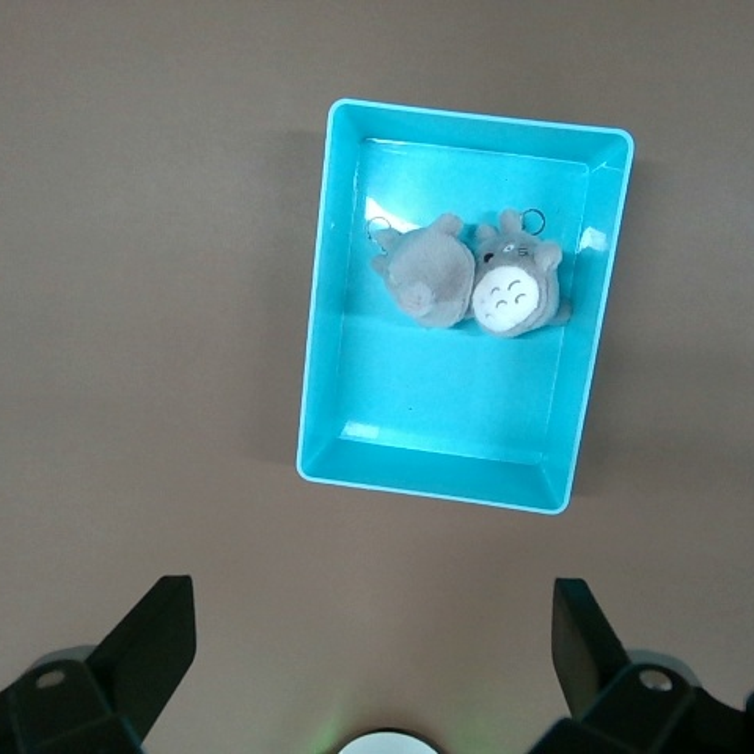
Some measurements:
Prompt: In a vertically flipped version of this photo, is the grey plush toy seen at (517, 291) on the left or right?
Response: right

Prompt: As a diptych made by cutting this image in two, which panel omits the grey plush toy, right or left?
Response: left

